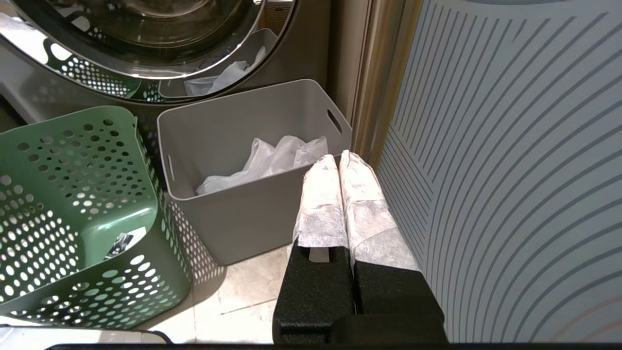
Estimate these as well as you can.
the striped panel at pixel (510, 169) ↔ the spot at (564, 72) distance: 3.0 inches.
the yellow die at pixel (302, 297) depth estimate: Yellow die not found.
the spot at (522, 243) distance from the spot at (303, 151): 18.4 inches.
